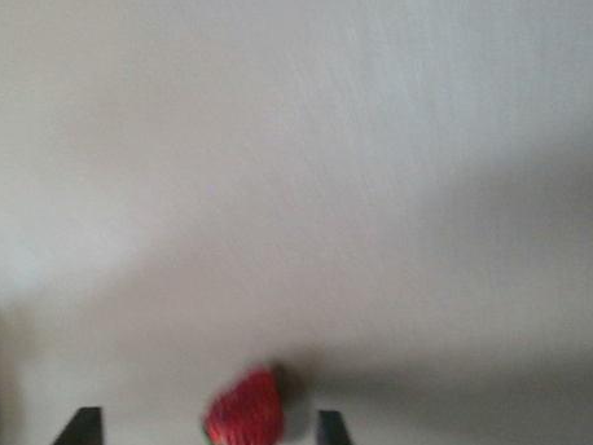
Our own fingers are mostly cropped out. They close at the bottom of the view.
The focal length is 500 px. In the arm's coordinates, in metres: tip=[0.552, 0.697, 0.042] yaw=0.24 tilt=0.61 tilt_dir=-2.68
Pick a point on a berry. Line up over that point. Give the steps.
Berry: pixel (246, 417)
Where the gripper would land: (250, 400)
Gap right in the picture ≈ 0.001 m
Gap up in the picture ≈ -0.004 m
Picture right, in the arm's axes = (cos(yaw), sin(yaw)) = (cos(0.24), sin(0.24)) = (0.971, 0.238)
Picture up, in the arm's axes = (-sin(yaw), cos(yaw)) = (-0.238, 0.971)
Move = gap right × picture right + gap up × picture up = 0.001 × (0.971, 0.238) + (-0.004) × (-0.238, 0.971) = (0.002, -0.004) m
Goal = tip + move = (0.552, 0.697) + (0.002, -0.004) = (0.554, 0.693) m
Length of the move = √(0.002² + (-0.004)²) = 0.004 m
Lined up already (within 0.02 m)? 0.004 < 0.02, so yes
